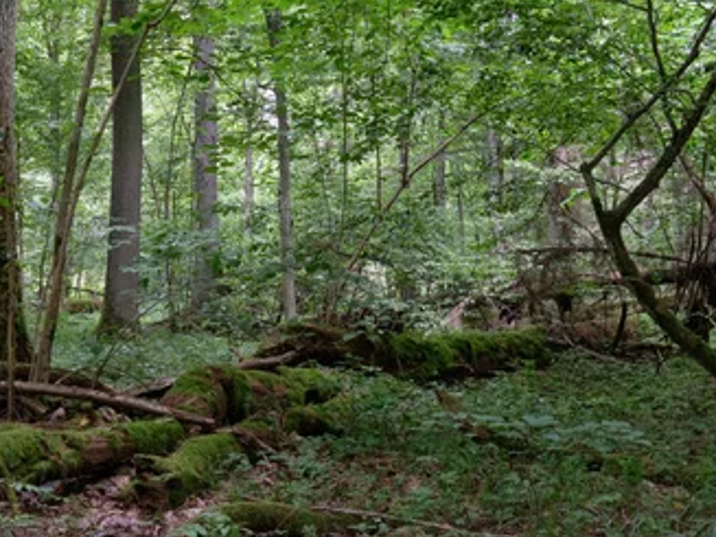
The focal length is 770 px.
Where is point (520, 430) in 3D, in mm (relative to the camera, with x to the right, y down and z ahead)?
(1091, 1111, 5591)

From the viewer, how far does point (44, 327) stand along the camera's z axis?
548 cm

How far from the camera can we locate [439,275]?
10026 millimetres

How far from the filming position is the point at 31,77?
11780 millimetres

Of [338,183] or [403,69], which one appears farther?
[338,183]

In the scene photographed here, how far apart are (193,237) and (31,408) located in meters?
2.09

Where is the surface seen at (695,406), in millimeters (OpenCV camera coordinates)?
(2979, 1226, 7489)

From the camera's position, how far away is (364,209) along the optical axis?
9.81 metres

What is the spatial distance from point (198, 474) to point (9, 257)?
199cm

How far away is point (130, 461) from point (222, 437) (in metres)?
0.72

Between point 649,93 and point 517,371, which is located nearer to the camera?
point 649,93

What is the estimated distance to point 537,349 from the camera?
1020 centimetres

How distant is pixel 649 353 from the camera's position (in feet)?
35.0

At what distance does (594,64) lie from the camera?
7499 millimetres

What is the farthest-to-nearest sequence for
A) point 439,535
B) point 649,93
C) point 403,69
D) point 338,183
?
point 338,183
point 403,69
point 649,93
point 439,535

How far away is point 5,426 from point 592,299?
8874 millimetres

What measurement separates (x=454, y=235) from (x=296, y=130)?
5460 millimetres

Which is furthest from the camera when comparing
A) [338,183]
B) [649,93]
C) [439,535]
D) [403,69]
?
[338,183]

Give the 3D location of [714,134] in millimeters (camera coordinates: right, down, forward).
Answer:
(3517, -1347, 8247)

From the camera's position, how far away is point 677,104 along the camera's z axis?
6.93m

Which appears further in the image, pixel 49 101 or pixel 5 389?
pixel 49 101

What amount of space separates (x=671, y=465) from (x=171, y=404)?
11.2 feet

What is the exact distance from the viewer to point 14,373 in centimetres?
521
